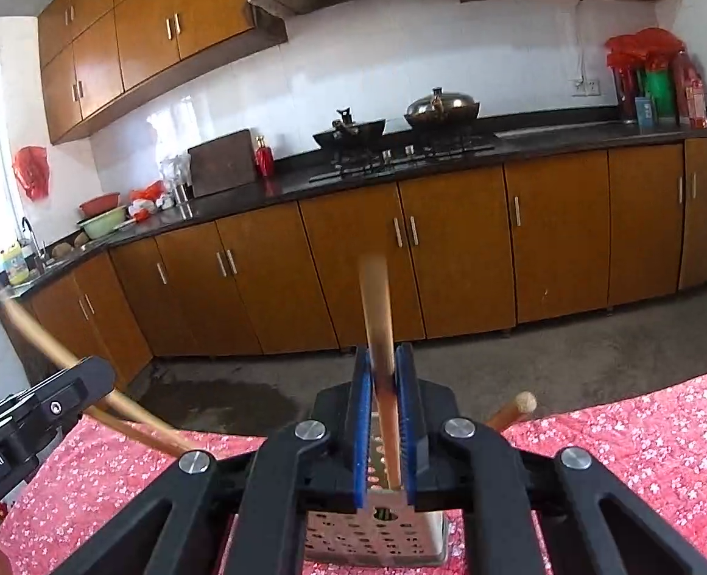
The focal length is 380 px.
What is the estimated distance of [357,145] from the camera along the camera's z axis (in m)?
1.439

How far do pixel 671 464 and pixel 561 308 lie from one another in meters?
1.271

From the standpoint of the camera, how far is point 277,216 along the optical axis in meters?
1.405

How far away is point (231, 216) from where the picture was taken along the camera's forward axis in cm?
144.0

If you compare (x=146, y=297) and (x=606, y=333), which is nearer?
(x=606, y=333)

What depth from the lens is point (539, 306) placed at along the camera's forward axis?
1384 mm

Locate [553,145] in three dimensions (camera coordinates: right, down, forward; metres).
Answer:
(0.692, -0.488, 1.106)

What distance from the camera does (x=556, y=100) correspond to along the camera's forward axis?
4.837 feet

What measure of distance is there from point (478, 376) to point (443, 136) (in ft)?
3.124

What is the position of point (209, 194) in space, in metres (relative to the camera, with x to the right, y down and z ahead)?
(-0.805, -0.499, 1.939)

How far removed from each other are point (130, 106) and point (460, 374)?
230.4 centimetres

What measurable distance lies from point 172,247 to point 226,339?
1.668 feet

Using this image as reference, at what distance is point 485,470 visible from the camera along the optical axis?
5.7 cm

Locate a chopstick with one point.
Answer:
(47, 342)

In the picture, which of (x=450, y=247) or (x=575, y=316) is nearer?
(x=450, y=247)

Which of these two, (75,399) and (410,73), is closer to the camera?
(75,399)

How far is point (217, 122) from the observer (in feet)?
6.112

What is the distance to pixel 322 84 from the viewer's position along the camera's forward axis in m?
1.673
